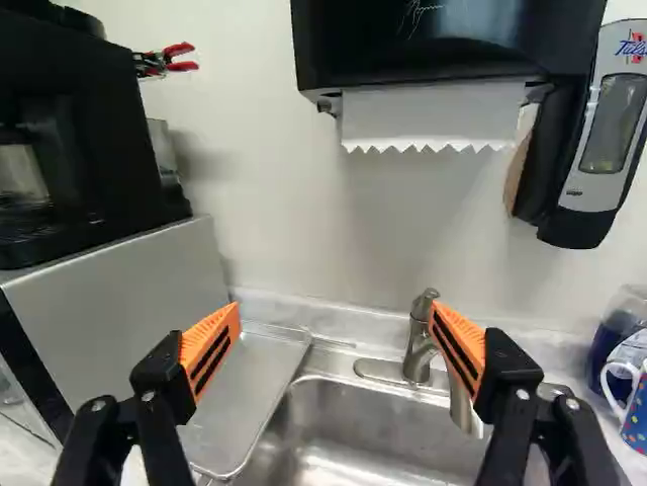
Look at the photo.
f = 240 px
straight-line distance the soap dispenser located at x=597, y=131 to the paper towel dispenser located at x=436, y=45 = 26.9 cm
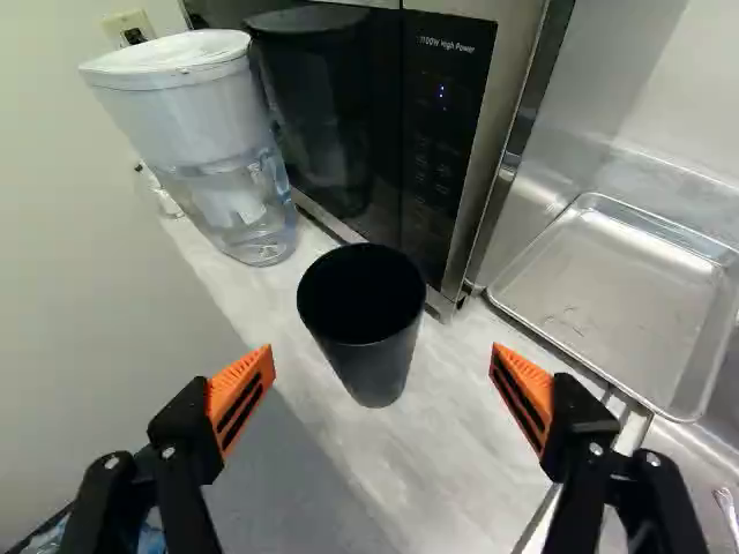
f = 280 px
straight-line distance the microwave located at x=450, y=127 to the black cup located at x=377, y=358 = 16.0 cm
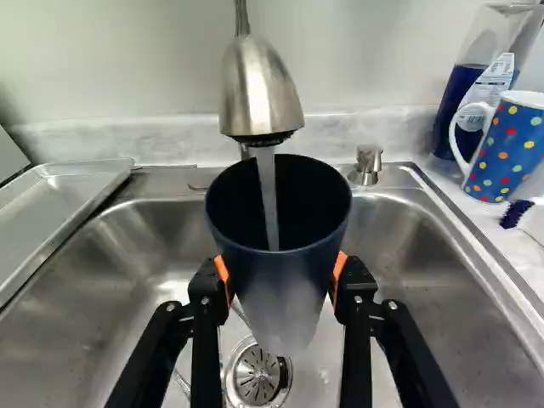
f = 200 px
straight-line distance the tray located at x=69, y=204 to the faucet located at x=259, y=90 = 42.9 cm
